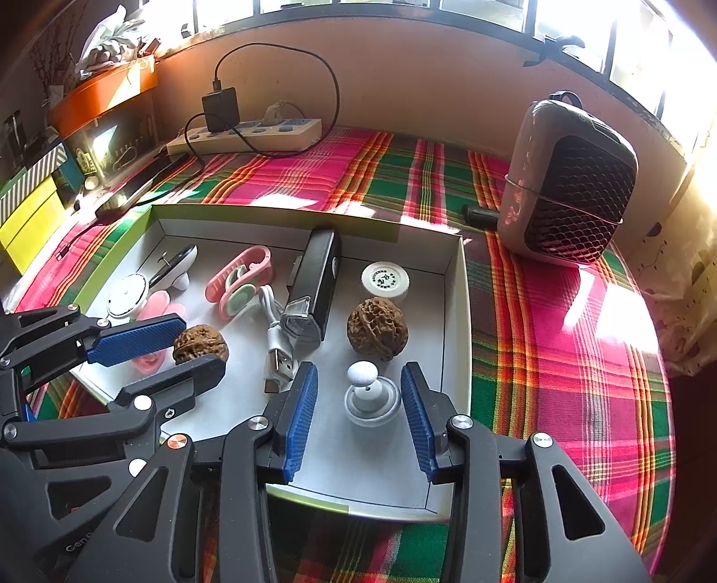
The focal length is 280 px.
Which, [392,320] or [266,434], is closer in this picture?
[266,434]

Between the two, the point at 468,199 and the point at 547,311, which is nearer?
the point at 547,311

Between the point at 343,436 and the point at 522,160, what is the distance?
0.205 meters

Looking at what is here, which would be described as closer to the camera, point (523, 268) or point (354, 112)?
point (523, 268)

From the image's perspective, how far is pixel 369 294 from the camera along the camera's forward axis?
0.146 meters

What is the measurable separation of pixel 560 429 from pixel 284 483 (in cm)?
15.0

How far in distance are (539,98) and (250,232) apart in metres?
0.416

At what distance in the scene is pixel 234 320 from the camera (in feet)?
0.501

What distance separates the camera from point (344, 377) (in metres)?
0.135

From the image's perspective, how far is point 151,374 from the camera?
0.122 meters

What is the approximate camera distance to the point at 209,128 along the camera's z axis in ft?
1.030

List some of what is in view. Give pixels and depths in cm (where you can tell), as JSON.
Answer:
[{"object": "black case", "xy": [317, 278], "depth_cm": 13.8}, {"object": "small white knob", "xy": [370, 393], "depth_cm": 11.4}, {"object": "plaid-covered counter", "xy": [560, 314], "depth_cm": 16.6}, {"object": "pink clip", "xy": [239, 280], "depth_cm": 14.8}, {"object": "cable", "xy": [277, 334]}]

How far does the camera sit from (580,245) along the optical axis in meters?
0.165

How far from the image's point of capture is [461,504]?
4.7 cm

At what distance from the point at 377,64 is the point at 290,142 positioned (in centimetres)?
18.1

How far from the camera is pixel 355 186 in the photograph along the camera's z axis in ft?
0.827

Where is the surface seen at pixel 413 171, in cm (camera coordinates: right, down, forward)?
(6.4, -14.6, 28.3)

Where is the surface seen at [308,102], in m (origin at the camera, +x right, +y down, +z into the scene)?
(-0.076, -0.316, 0.351)
